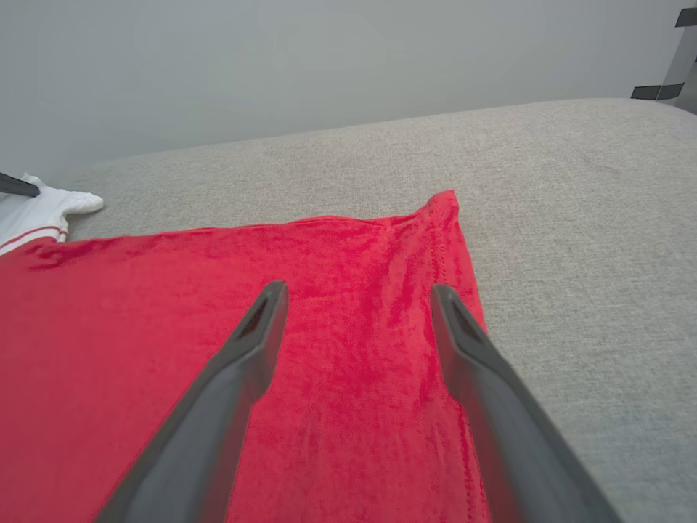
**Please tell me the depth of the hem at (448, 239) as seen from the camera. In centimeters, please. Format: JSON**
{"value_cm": 20.0}

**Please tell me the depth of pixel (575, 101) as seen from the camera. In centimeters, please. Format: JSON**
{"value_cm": 35.5}

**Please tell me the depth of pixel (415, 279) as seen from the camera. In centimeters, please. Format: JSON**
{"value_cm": 18.8}

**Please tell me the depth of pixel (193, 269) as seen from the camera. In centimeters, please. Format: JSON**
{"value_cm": 21.9}

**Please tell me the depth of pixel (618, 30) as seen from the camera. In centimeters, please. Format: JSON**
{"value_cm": 43.5}

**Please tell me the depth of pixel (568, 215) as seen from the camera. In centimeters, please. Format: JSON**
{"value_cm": 21.8}

